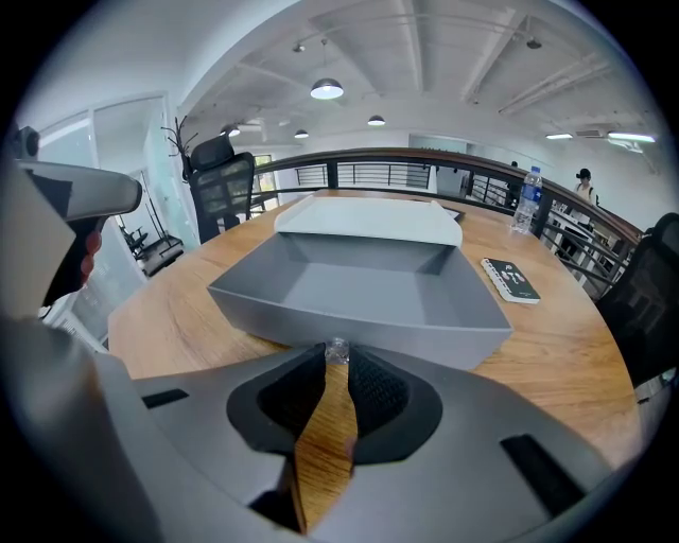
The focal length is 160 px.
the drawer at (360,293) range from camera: 0.18 m.
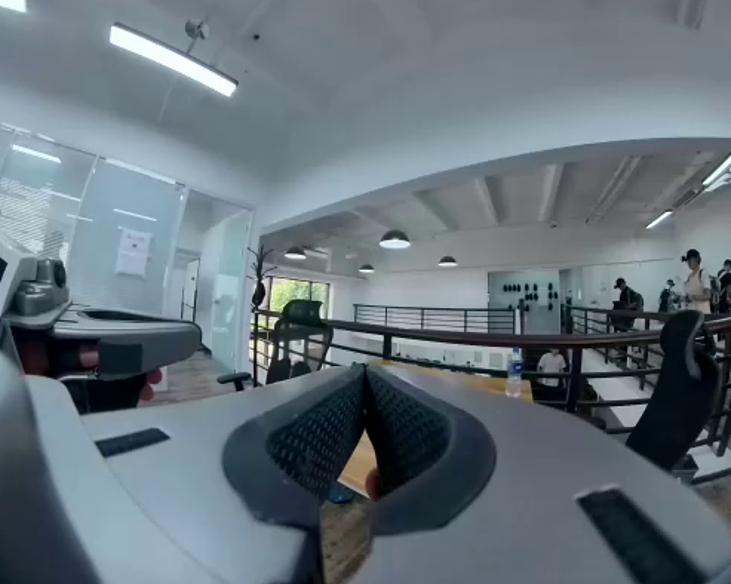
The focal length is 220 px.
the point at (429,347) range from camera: 6.48 m.
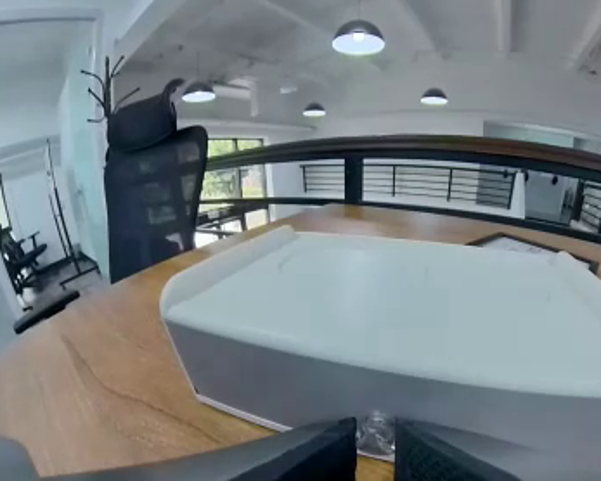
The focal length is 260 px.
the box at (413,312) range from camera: 0.11 m.
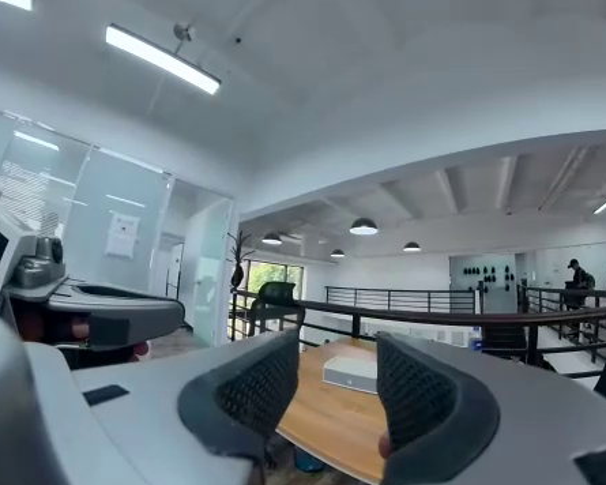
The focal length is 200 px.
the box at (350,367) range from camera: 0.79 m.
